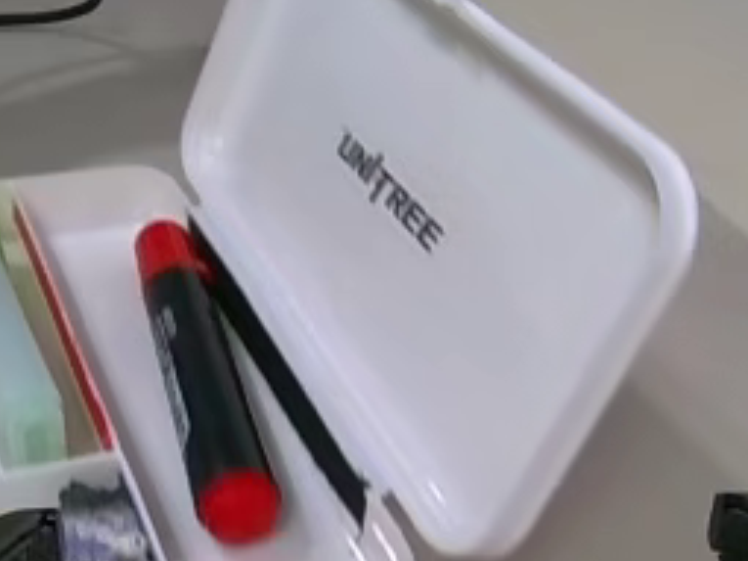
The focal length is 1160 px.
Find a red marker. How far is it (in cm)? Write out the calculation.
Position in the image: (236, 489)
Edge pixels: (168, 393), (235, 371)
Size in pixels = sqrt((235 - 168)^2 + (393 - 371)^2) = 71 px
Real size ≈ 1.6 cm
Depth = focal length * real size / size in pixels = 1160 * 1.6 / 71 = 26.1 cm
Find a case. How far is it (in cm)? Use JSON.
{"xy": [450, 239], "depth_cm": 24.2}
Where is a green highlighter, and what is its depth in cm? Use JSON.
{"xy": [19, 400], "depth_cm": 24.6}
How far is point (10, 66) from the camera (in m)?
0.442
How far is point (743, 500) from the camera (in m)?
0.102
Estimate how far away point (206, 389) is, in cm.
26.2
